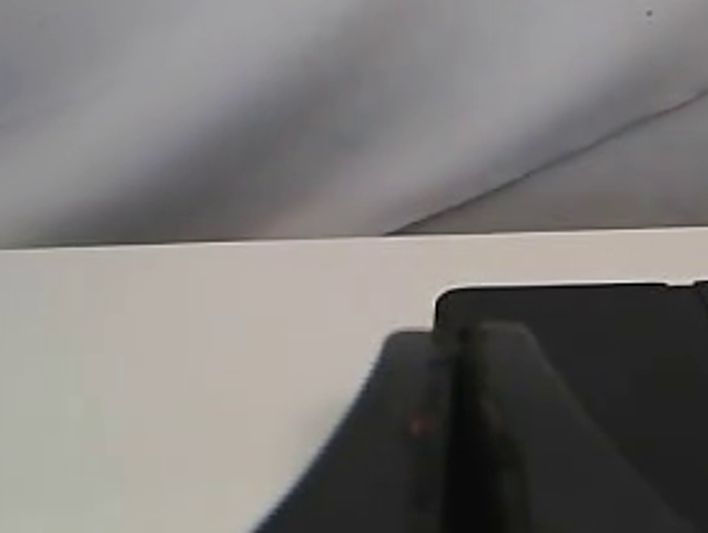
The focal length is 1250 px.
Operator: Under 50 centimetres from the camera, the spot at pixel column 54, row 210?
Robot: no
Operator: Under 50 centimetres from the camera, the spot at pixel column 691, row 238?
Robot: no
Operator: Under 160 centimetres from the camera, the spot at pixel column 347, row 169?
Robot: yes
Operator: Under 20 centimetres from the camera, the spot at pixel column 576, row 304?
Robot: no
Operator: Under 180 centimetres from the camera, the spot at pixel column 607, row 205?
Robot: yes
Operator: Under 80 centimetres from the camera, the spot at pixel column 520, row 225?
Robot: no
